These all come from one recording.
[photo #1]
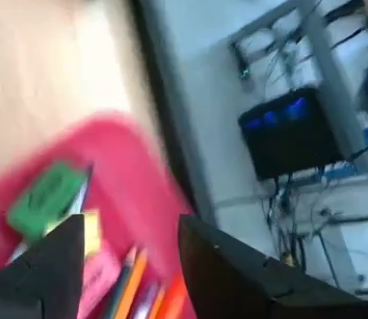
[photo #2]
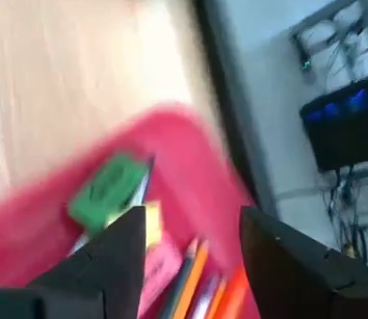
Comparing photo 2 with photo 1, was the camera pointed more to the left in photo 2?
yes
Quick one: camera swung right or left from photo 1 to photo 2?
left
